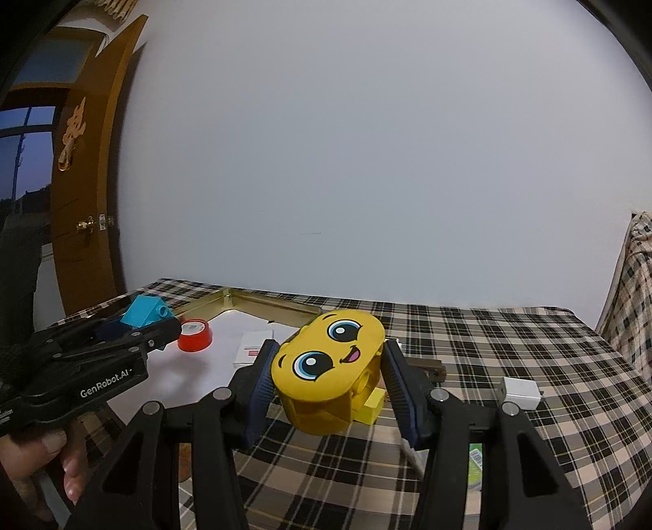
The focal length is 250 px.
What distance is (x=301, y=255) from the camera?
542mm

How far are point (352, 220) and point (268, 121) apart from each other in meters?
0.30

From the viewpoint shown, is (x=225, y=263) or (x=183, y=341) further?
(x=225, y=263)

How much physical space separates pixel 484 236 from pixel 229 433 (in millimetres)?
521

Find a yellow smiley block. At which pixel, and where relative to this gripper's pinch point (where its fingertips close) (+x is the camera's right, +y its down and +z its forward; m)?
(328,367), offset (-0.001, -0.001, -0.035)

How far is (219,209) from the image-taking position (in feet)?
1.86

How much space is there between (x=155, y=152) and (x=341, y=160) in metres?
0.60

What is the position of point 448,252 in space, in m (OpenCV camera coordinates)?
(0.238, -0.050, 0.461)

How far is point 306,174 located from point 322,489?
1.680 ft

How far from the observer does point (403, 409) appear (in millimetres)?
76

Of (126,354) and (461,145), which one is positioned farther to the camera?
(461,145)

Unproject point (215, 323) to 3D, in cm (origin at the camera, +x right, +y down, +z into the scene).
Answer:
(-17.9, 7.4, 36.5)

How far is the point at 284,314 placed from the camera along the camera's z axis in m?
0.38

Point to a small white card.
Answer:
[251, 347]

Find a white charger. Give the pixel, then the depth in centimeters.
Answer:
(520, 391), 18.4 centimeters

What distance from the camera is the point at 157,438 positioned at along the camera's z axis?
0.160ft

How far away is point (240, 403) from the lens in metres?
0.07

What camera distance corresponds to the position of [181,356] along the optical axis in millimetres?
273

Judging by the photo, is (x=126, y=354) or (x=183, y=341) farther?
(x=183, y=341)

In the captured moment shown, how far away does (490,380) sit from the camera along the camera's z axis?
24.2 centimetres
